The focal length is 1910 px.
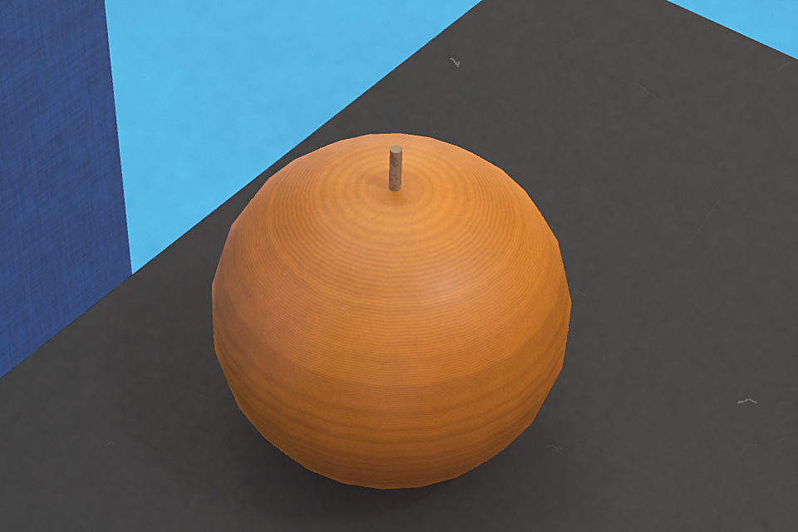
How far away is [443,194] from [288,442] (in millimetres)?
60

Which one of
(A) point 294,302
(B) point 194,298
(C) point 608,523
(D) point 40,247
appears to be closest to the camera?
(A) point 294,302

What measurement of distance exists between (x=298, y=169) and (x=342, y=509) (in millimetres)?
75

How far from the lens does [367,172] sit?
0.387 m

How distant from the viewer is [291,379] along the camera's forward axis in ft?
1.240

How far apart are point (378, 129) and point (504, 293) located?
0.135 m

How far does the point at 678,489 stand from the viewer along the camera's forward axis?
0.420m

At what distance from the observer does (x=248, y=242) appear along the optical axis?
388mm

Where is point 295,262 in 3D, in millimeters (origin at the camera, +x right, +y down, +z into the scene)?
(-20, -1, 377)

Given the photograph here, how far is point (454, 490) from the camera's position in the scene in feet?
1.371

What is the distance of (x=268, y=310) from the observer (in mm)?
379

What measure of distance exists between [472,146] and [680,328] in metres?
0.080

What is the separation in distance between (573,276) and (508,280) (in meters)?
0.090

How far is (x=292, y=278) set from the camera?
14.82 inches

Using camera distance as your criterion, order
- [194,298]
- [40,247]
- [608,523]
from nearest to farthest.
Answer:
[608,523] → [194,298] → [40,247]

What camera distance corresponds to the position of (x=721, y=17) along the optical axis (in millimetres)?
1813

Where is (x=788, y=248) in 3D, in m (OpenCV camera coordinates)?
(0.097, -0.004, 0.476)

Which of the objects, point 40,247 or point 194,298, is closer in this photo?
point 194,298

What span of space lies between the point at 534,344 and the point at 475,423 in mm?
20

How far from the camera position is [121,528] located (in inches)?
16.08

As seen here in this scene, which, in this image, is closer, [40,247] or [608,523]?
[608,523]

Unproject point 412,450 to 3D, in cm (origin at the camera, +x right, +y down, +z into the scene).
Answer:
(0.3, 3.7, 38.2)

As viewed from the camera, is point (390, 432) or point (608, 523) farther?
point (608, 523)
